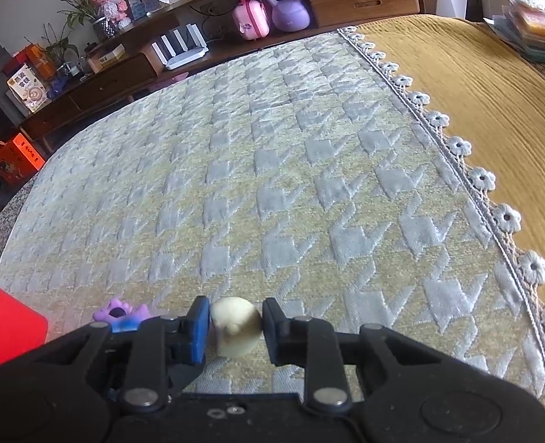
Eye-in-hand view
Checking: how far is the spot at (242, 209) from my camera right now? -> Close to 22.8 cm.
For the cream ball seen at (235, 330) and the spot at (413, 104), which is farther from the camera? -> That would be the spot at (413, 104).
Could you check which is nearer to the camera, the spot at (285, 334) or the spot at (72, 164)? -> The spot at (285, 334), by the look of it.
Say the depth of the spot at (246, 103). -> It's about 32.5 cm away.
Not the pixel distance, the real one: how far is the cream ball seen at (235, 330) from the spot at (242, 209)? -> Somewhere around 11.6 cm.
Measure how far the spot at (246, 103) and the spot at (413, 104) are from each other. -> That's roughly 17.0 cm.
Where along the depth axis is the spot at (413, 197), counting from the camera? -> It's about 19.0 cm away.
The spot at (411, 311) is how far from the camera? -> Maybe 14.8 cm.
